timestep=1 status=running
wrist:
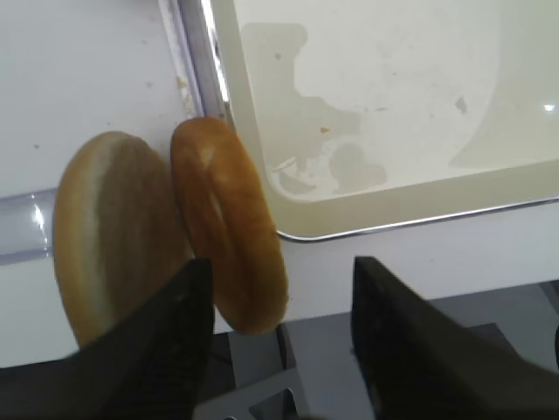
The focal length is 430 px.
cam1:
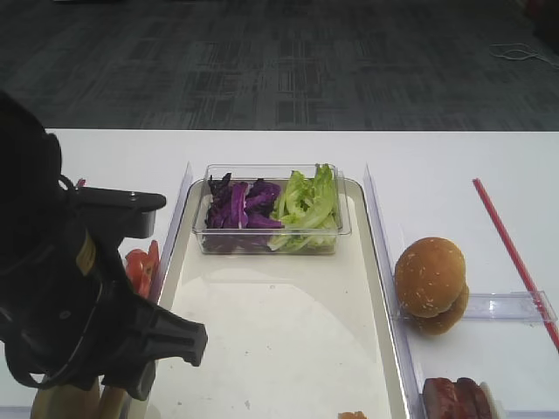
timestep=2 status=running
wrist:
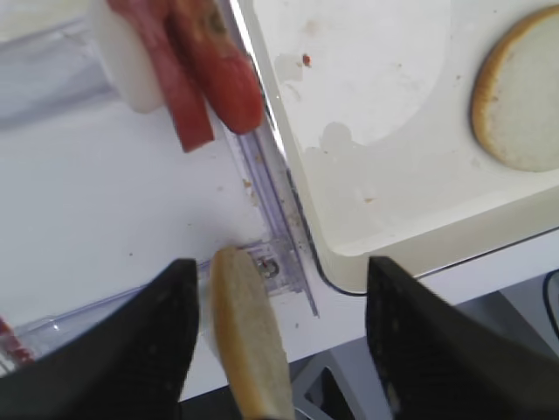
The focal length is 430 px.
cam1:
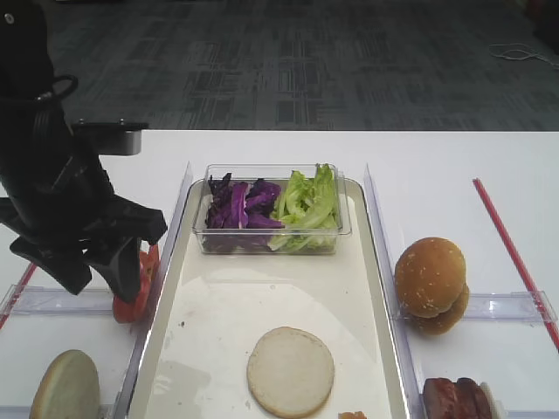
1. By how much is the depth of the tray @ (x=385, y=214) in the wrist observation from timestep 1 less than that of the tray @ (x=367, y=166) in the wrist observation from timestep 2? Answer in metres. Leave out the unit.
0.035
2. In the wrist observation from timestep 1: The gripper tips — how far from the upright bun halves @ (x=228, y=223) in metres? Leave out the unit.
0.029
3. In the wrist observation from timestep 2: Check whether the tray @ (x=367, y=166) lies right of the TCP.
yes
